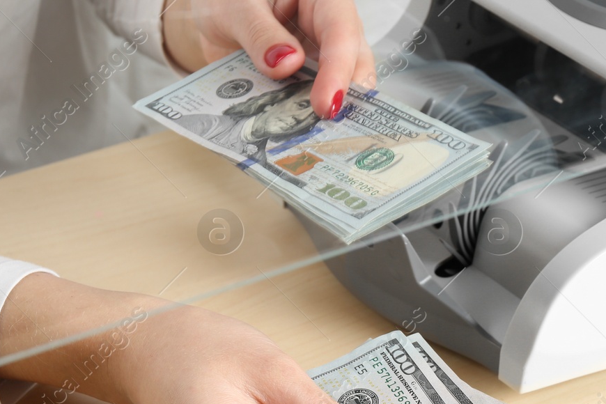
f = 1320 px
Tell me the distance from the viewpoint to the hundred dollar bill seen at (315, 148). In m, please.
0.578m.

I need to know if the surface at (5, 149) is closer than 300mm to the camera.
No.

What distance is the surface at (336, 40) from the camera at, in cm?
59.7cm.

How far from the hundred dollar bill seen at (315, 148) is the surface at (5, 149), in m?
0.178m.

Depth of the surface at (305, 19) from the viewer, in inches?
24.2in.

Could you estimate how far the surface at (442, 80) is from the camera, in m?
0.614m.

